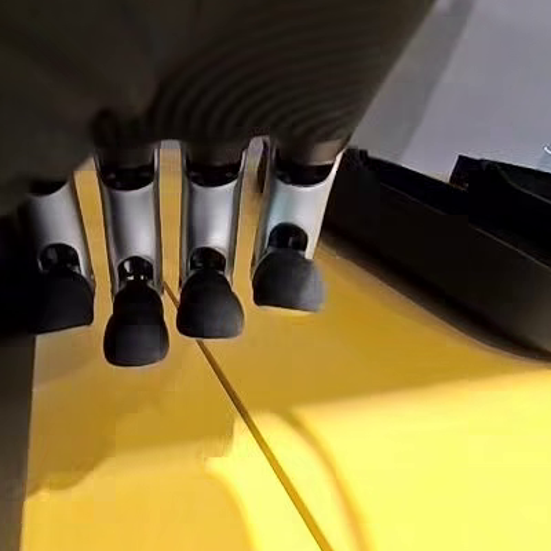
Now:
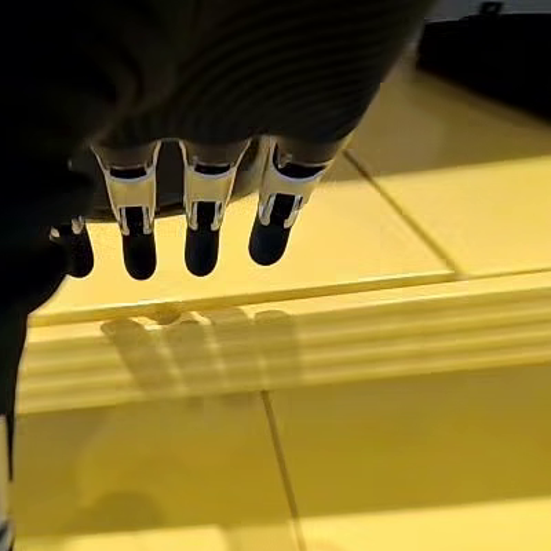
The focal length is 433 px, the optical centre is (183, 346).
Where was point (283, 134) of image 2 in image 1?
on the gripper
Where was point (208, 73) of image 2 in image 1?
on the gripper
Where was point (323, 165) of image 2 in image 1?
on the gripper
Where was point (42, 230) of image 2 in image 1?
on the gripper
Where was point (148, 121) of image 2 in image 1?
on the gripper
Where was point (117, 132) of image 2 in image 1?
on the gripper
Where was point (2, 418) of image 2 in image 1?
on the gripper
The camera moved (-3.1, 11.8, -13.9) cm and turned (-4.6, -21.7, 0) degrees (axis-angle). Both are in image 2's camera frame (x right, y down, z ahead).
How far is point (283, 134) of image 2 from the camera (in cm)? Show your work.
In image 1: it moves with the camera, so can't triangulate
Depth ≈ 8.4 cm
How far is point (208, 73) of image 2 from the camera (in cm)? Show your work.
In image 1: it moves with the camera, so can't triangulate
Depth ≈ 6.8 cm
